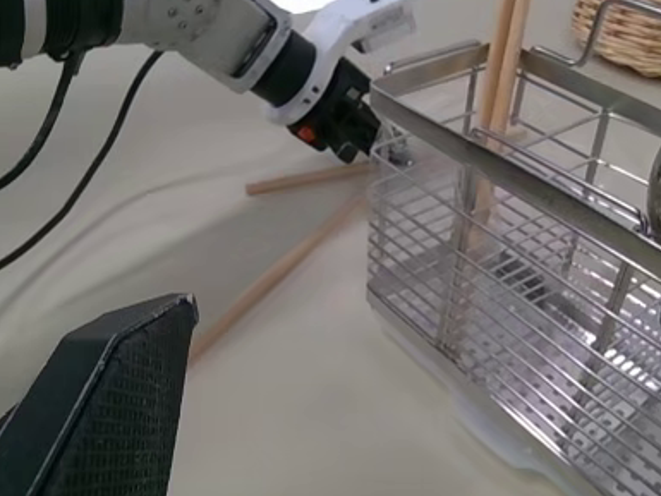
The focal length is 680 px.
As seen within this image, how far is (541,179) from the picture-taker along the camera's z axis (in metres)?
0.23

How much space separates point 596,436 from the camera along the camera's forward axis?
269mm

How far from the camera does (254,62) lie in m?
0.39

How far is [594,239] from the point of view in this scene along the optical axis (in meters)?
0.22

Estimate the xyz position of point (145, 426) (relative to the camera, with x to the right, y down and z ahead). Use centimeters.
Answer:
(-2.2, 2.1, 7.8)

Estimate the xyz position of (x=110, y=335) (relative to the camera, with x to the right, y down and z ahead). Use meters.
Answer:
(-0.025, 0.010, 0.076)

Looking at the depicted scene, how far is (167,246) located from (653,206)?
0.945 feet

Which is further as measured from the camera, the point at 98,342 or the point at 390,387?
the point at 390,387

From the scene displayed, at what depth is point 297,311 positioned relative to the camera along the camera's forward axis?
0.37 meters

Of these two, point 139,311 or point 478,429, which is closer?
point 139,311

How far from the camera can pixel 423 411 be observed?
1.045ft

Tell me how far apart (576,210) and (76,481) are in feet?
0.62

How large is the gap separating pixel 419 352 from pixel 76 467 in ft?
0.97

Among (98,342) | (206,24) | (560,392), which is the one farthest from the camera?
(206,24)

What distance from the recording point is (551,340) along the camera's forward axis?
258mm

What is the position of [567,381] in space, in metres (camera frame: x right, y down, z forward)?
(0.092, 0.052, 0.259)

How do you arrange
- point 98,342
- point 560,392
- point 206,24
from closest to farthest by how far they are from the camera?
point 98,342 → point 560,392 → point 206,24

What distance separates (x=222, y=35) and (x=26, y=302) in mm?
184

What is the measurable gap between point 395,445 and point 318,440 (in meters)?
0.04

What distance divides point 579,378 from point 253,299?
7.36 inches

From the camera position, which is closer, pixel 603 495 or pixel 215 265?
pixel 603 495

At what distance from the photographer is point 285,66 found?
40.0cm

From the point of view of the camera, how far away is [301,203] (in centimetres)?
45.3
